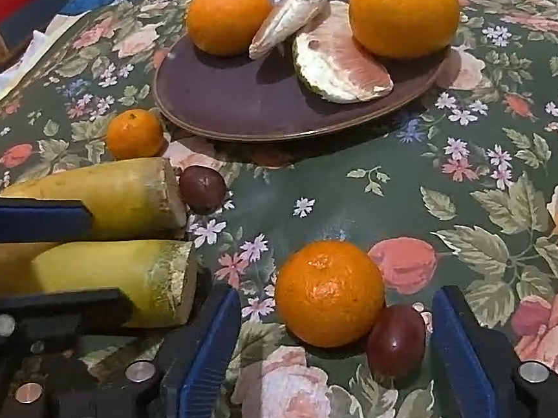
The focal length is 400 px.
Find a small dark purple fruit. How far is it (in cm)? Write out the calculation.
Pixel: (394, 341)
Opposite edges: (366, 341), (425, 341)
Size in pixels = 425 - 366 = 59 px
True size ≈ 1.9 cm
Depth = focal length * true size / size in pixels = 400 * 1.9 / 59 = 12.9 cm
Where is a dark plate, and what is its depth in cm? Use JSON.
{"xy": [235, 99], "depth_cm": 23.6}
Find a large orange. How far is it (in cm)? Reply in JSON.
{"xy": [404, 11], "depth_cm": 19.6}
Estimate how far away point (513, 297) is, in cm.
14.7
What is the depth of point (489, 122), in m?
0.205
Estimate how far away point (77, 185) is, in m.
0.154
